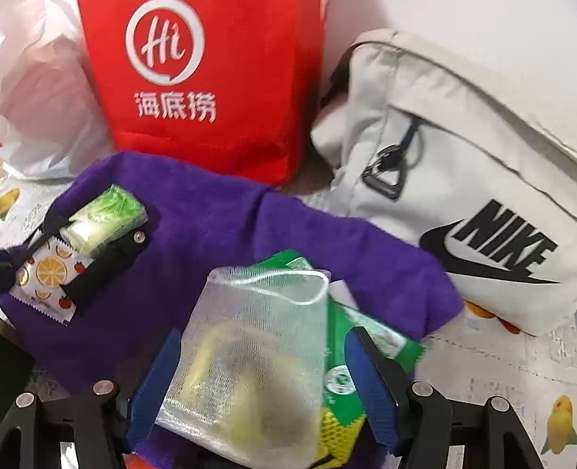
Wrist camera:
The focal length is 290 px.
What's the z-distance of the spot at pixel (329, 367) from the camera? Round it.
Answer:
13 cm.
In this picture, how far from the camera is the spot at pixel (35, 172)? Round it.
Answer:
26 cm.
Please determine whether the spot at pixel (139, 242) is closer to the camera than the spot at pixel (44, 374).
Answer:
No.
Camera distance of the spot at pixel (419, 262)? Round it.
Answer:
20 cm.
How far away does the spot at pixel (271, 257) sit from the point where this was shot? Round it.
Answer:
20 cm.
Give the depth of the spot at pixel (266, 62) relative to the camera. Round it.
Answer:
19 cm.
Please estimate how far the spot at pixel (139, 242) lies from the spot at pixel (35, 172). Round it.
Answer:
22 cm.
